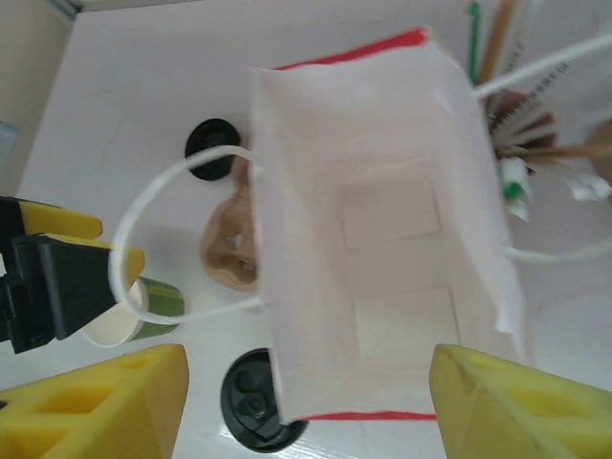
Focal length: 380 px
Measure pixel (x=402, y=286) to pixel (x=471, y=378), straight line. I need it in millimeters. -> Just about 368 mm.
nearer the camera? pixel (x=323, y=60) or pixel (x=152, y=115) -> Pixel (x=323, y=60), it seems.
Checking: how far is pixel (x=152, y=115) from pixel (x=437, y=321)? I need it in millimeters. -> About 529 mm apart.
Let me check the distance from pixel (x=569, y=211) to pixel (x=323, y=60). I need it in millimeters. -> Around 325 mm.
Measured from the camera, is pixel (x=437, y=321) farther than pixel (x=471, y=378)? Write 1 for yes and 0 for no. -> 1
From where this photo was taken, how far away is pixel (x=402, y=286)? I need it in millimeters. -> Looks like 431 mm.
